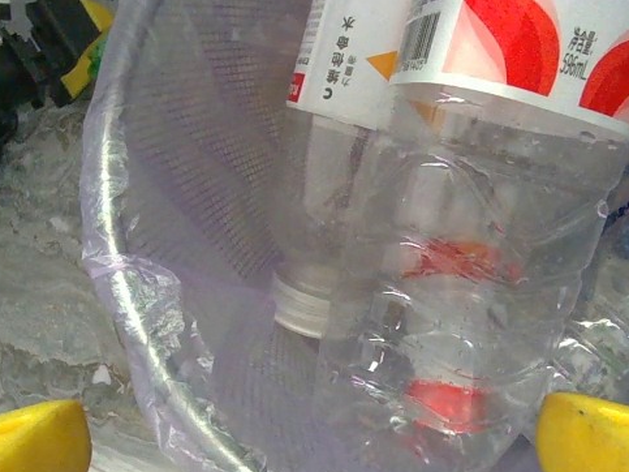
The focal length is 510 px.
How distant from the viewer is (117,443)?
1.467ft

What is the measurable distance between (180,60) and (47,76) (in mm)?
356

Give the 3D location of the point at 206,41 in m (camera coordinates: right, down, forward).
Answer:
(-0.040, -0.073, 0.187)

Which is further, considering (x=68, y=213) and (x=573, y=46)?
(x=68, y=213)

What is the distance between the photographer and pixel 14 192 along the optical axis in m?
0.587

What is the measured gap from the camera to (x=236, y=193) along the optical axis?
19.6 centimetres

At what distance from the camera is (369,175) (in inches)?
6.17

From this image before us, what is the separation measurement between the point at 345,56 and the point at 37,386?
1.569ft

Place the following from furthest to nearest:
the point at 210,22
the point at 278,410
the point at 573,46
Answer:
the point at 210,22
the point at 278,410
the point at 573,46

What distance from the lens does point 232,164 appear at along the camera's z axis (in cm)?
19.7

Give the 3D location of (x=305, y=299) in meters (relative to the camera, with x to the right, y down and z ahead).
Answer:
(-0.004, 0.025, 0.199)

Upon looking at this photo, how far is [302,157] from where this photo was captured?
0.617 ft

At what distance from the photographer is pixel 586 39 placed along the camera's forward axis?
0.113m

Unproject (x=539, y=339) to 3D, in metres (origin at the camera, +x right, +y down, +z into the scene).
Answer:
(0.063, 0.029, 0.143)

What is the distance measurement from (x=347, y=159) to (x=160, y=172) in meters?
0.063

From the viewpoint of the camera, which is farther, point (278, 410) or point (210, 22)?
point (210, 22)

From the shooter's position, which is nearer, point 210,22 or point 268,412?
point 268,412

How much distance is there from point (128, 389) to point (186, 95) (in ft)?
1.178

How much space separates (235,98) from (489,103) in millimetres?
111

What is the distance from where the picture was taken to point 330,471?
12.5cm

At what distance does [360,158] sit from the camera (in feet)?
0.566

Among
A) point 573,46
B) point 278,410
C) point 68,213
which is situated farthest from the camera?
point 68,213

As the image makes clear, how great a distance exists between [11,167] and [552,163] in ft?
2.105
